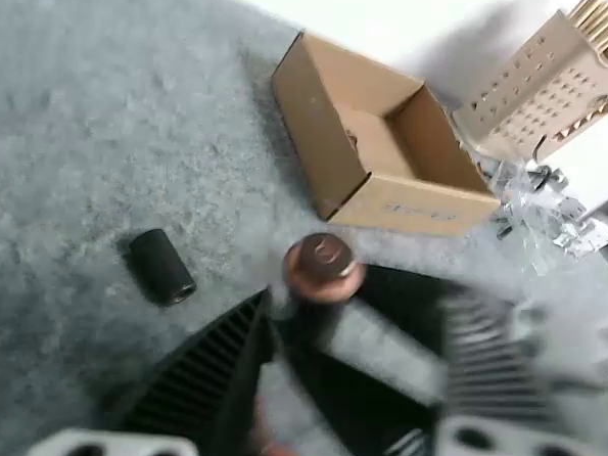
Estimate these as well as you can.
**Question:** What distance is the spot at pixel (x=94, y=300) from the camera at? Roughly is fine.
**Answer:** 0.19 m

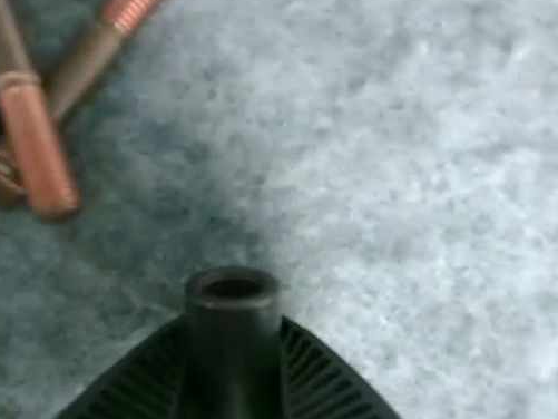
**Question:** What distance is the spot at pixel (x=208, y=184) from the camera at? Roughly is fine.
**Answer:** 0.12 m

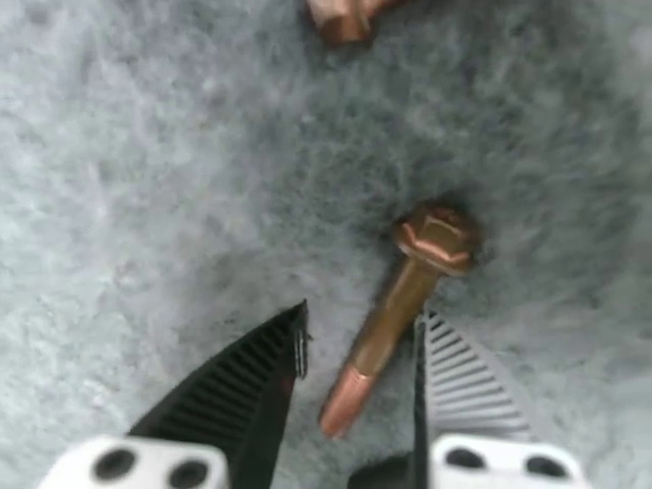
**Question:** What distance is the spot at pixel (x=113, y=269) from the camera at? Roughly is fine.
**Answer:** 0.12 m

